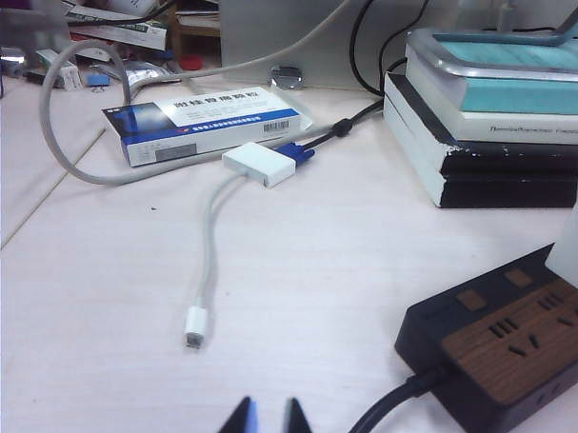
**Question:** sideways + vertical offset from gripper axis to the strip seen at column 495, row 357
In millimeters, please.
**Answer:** 100 millimeters right, 83 millimeters down

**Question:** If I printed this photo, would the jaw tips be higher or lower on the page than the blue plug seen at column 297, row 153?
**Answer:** Lower

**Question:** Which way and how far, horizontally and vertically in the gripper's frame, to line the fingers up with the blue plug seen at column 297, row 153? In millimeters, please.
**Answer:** 9 millimeters left, 62 millimeters down

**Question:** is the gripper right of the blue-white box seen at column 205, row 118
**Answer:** Yes

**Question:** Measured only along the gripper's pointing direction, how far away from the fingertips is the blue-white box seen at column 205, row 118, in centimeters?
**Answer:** 38.9 centimeters

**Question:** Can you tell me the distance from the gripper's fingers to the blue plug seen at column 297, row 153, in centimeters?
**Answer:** 35.1 centimeters

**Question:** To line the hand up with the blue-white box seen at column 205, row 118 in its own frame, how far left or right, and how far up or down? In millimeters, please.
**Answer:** 108 millimeters left, 39 millimeters down

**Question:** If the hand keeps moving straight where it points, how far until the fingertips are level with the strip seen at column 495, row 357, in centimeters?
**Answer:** 9.6 centimeters

